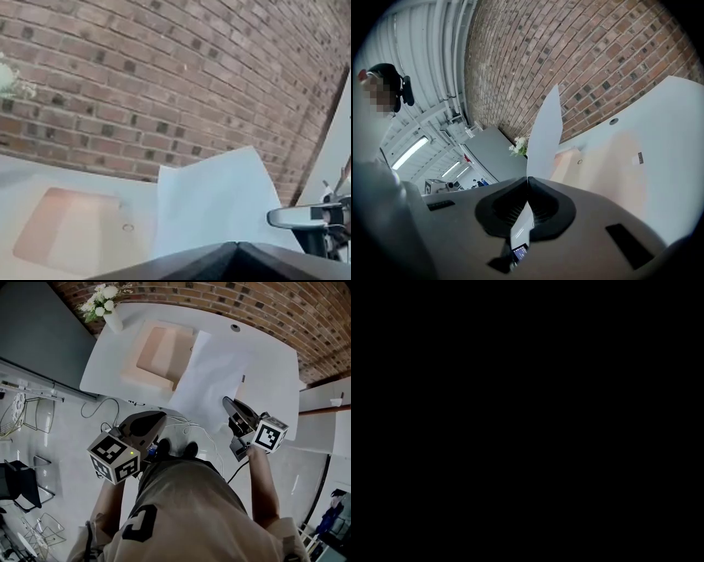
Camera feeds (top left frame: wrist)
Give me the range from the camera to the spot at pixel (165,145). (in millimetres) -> ~784 millimetres
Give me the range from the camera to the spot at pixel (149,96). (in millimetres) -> ~711 millimetres
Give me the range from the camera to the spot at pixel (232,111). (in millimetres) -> ~833 millimetres
